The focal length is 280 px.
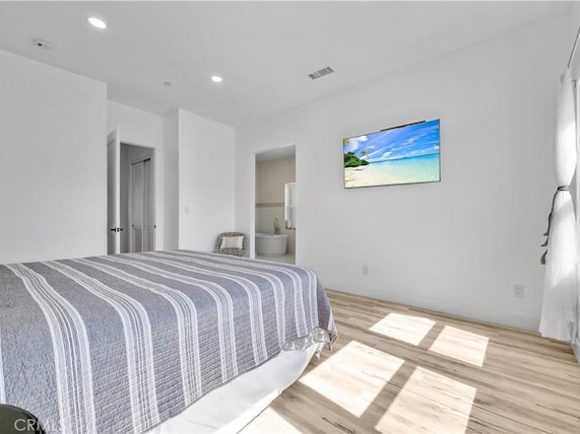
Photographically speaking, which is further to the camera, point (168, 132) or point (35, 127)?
point (168, 132)

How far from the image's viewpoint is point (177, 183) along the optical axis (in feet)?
14.6

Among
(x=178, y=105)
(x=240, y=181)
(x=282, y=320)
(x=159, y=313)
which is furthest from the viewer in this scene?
(x=240, y=181)

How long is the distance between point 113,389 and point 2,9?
3225mm

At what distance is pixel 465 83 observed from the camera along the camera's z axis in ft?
9.21

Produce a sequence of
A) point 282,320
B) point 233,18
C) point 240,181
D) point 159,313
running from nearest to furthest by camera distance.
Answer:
1. point 159,313
2. point 282,320
3. point 233,18
4. point 240,181

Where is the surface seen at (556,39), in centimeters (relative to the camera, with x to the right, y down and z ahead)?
(226, -152, 235)

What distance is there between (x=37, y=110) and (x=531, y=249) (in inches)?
204

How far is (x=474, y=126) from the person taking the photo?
108 inches

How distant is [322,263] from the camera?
13.1 ft

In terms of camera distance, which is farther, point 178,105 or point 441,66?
point 178,105

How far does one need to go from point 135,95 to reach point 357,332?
416cm

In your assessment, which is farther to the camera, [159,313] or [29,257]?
[29,257]

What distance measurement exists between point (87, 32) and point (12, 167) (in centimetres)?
162

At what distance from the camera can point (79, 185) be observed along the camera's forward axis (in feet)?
11.1

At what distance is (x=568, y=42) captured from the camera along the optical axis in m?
2.30

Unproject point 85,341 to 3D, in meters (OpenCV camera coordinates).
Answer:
(-0.65, 0.40, 0.89)

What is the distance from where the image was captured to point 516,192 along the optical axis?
2.52 metres

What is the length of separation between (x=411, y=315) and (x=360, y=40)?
2.78 metres

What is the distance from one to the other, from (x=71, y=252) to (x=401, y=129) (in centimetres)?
413

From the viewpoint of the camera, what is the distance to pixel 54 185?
3.19 metres

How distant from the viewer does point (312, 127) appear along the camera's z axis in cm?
409

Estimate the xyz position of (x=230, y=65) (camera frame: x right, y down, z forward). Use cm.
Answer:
(-68, -172, 315)
